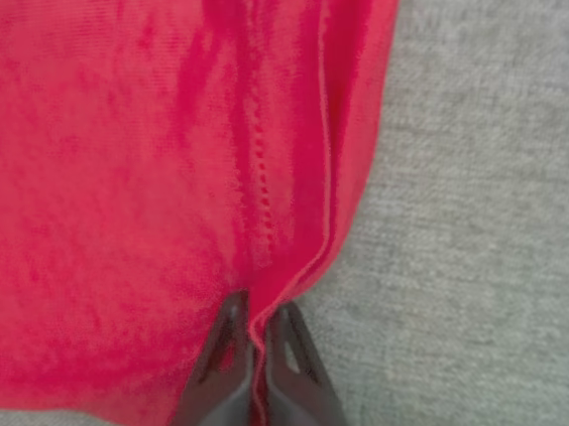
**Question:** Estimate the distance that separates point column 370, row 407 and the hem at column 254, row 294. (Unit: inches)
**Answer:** About 1.2 in

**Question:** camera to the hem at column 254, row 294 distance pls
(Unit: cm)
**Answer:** About 9.1 cm

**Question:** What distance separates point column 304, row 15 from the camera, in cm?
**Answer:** About 8.5 cm

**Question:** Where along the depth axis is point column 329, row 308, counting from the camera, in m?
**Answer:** About 0.093 m

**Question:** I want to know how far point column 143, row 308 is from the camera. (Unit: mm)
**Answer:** About 95 mm

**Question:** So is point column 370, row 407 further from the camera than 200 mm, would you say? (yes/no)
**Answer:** No

